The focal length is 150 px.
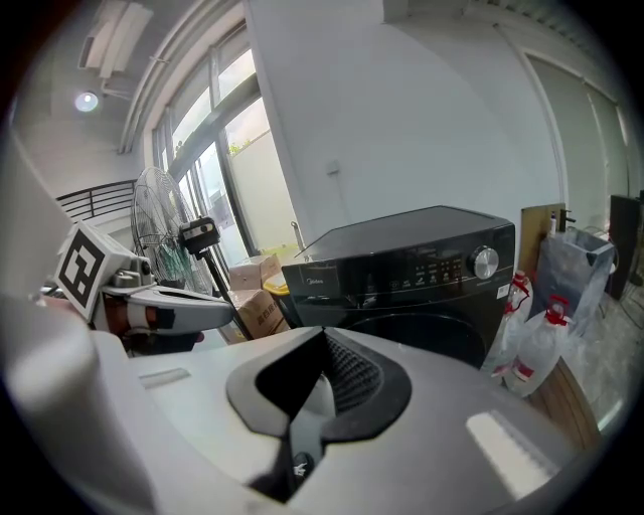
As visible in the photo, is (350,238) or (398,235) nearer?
(398,235)

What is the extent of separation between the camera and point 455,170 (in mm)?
693

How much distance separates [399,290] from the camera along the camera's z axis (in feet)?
0.996

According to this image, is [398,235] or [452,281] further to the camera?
[398,235]

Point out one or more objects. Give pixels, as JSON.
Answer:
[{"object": "round dark door", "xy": [432, 338]}]

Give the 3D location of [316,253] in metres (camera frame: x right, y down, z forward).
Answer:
(-0.022, -0.002, 0.432)

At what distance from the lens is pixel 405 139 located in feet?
2.421

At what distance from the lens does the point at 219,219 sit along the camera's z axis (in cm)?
190.9

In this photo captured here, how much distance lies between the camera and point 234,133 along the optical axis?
137.5 cm

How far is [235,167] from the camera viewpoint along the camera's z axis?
1.525 m

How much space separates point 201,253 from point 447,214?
42.61 inches

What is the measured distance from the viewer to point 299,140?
94.9 cm

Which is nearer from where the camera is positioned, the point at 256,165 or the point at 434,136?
the point at 434,136

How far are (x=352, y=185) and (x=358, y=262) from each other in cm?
79.5

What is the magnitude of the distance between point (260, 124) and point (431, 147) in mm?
1605

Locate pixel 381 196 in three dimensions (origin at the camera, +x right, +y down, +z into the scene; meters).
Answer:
(0.372, -0.372, 0.907)

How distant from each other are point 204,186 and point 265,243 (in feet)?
4.615

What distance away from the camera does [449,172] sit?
0.712m
